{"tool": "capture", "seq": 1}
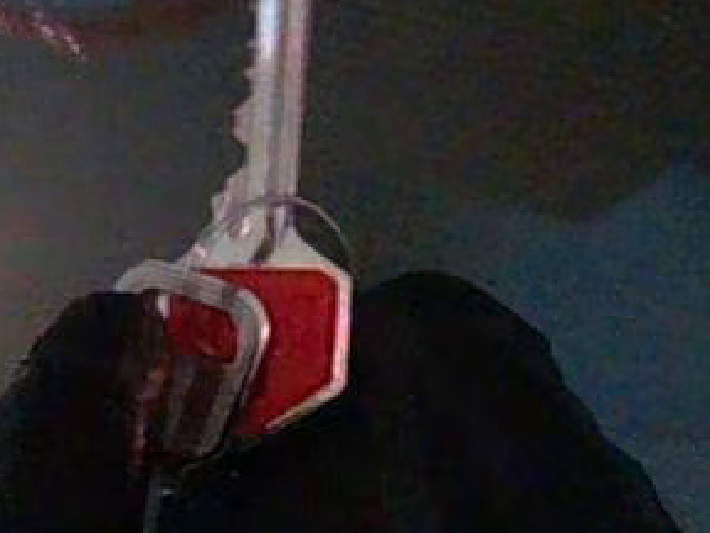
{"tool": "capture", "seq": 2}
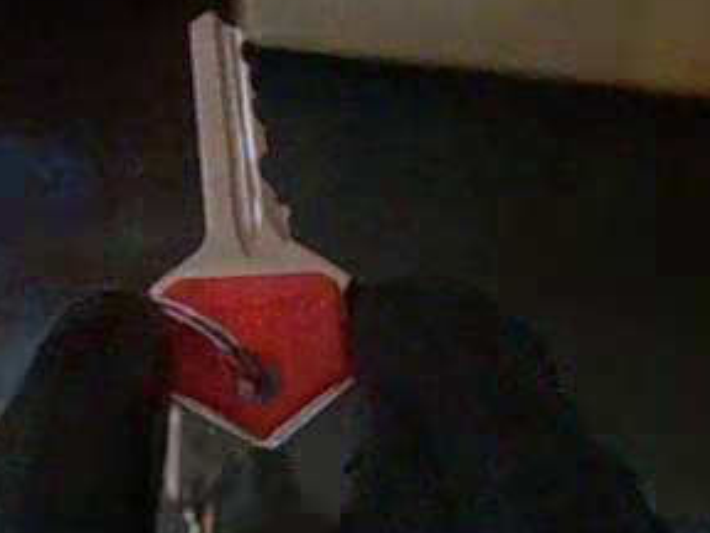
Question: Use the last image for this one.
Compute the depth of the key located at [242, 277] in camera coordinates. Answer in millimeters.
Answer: approximately 103 mm

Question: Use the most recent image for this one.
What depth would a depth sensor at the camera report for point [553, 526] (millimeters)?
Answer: approximately 66 mm

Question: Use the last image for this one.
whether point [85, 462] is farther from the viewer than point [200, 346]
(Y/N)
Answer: N

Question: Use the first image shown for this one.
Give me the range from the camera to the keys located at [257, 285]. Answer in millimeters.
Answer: approximately 102 mm

